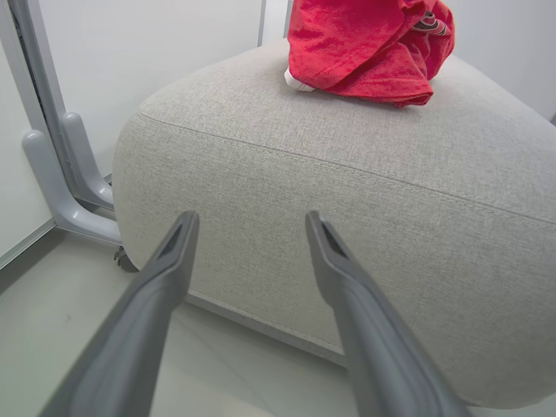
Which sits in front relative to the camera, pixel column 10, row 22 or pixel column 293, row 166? pixel column 293, row 166
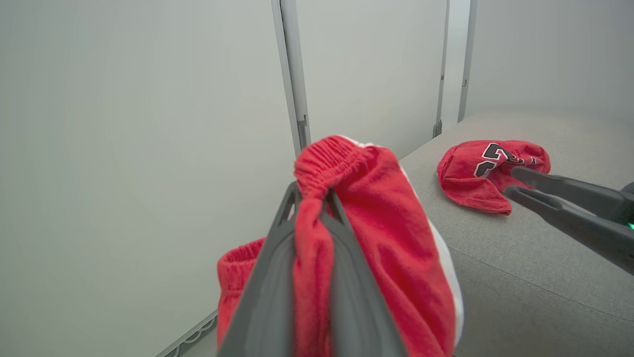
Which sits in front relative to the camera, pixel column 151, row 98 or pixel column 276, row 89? pixel column 151, row 98
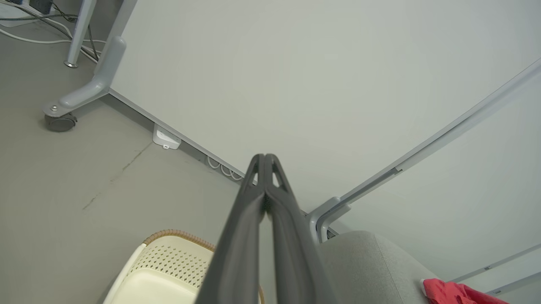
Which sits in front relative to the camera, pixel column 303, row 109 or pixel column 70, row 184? pixel column 70, row 184
